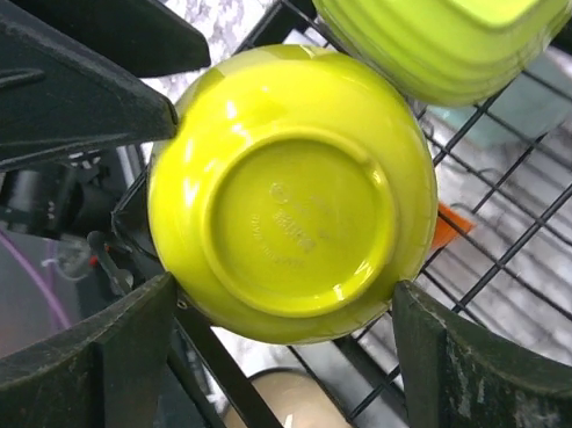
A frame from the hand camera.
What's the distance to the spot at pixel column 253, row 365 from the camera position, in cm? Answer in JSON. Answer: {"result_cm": 43.1}
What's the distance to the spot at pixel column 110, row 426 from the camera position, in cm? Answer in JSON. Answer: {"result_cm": 8.8}
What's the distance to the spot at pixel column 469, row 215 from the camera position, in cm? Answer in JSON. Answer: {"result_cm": 37.0}
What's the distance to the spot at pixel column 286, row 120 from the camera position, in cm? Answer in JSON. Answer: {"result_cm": 12.7}
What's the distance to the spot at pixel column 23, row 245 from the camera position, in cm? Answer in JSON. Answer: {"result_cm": 63.3}
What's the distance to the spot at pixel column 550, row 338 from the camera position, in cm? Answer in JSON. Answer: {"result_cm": 32.2}
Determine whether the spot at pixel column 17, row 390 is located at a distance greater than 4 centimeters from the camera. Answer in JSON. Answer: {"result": true}
